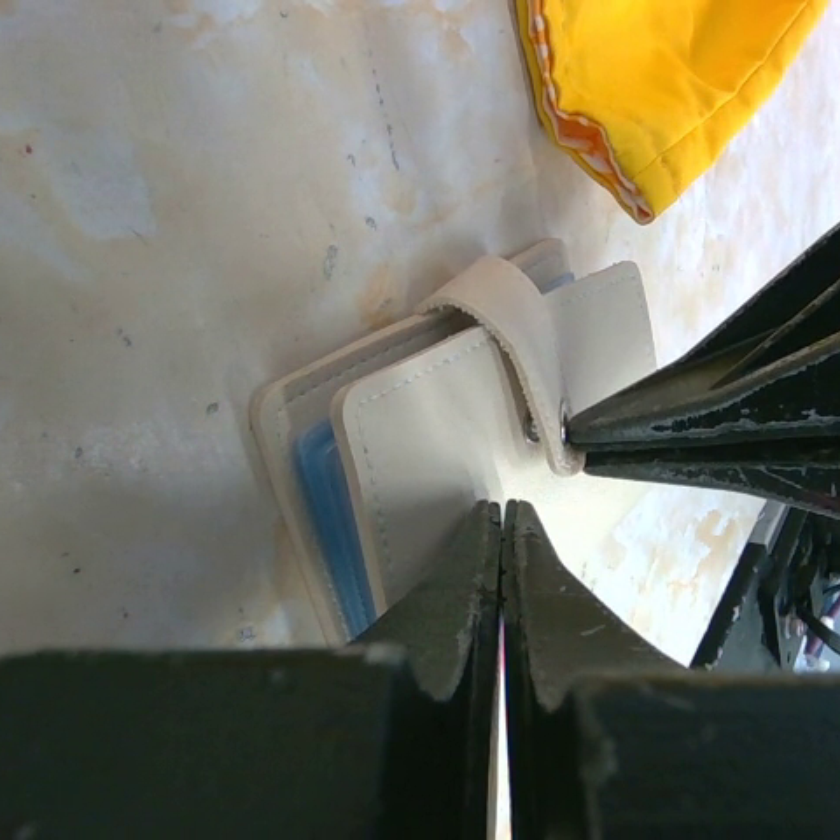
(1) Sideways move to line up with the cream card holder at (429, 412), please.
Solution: 13 millimeters left
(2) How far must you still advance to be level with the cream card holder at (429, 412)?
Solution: About 7 millimeters
